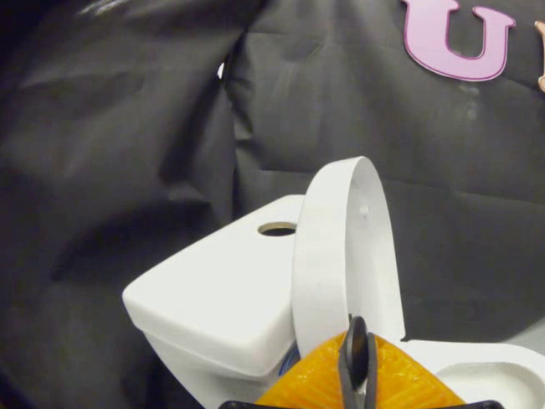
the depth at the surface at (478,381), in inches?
Approximately 11.3 in
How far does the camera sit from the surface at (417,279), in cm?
Approximately 61.5 cm
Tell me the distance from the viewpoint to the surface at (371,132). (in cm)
Approximately 55.2 cm
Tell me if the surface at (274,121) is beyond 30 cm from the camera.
Yes
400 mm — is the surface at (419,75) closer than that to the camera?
No
